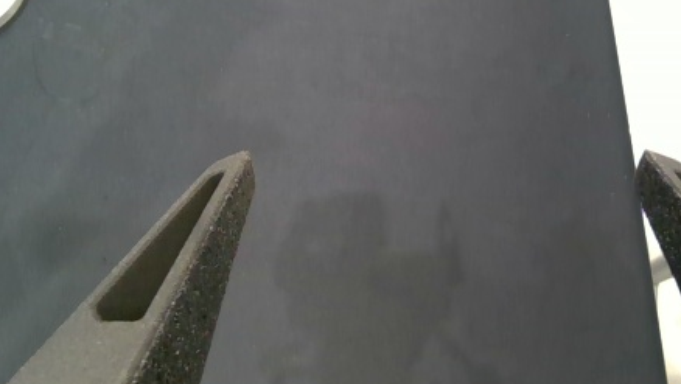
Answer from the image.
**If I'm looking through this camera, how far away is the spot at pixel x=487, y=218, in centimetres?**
about 38.1 cm

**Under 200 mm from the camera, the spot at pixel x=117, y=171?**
nope

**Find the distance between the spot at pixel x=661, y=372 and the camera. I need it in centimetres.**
about 34.1 cm

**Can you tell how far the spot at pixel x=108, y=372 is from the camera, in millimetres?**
about 72 mm

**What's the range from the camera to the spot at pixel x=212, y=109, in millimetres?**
about 402 mm

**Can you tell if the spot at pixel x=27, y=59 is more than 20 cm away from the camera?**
yep

